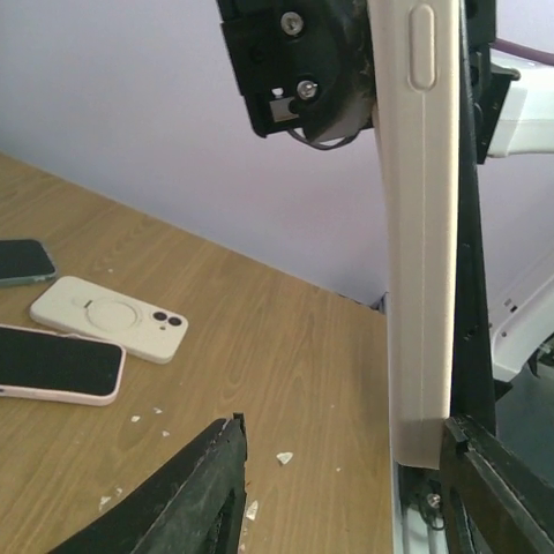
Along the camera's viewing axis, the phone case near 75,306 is 0.483 m out.
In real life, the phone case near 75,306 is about 0.150 m long.
